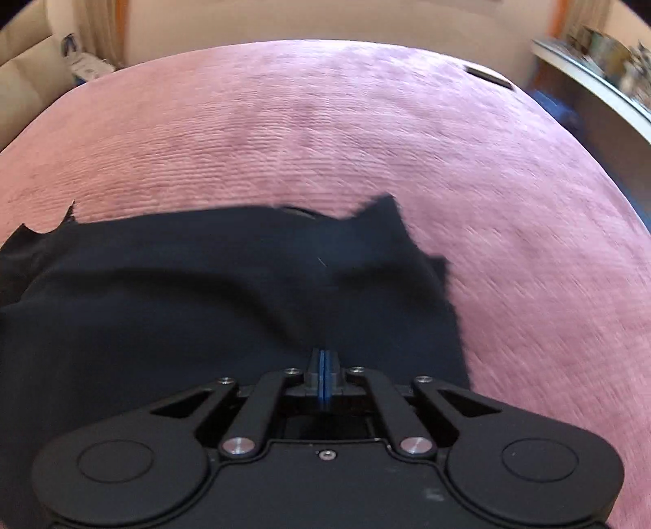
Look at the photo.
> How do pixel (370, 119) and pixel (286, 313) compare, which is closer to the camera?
pixel (286, 313)
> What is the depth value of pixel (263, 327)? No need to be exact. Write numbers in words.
one hundred fifty-eight millimetres
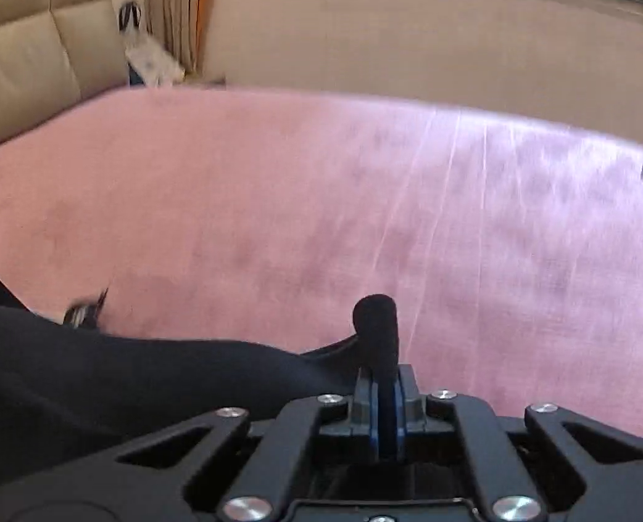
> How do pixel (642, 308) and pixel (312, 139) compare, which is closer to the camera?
pixel (642, 308)
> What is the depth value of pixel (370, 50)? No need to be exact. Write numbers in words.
one thousand six hundred eighty millimetres
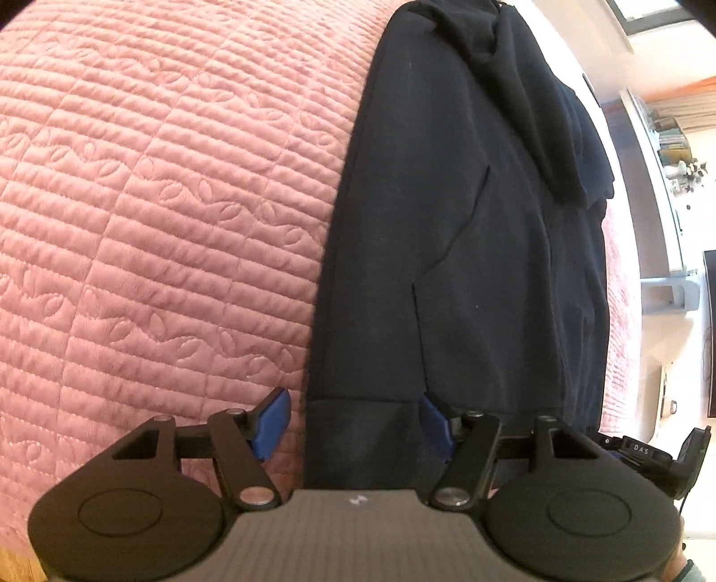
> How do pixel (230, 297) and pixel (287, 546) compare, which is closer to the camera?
pixel (287, 546)
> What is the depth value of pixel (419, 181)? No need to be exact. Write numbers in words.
one hundred eighty-one millimetres
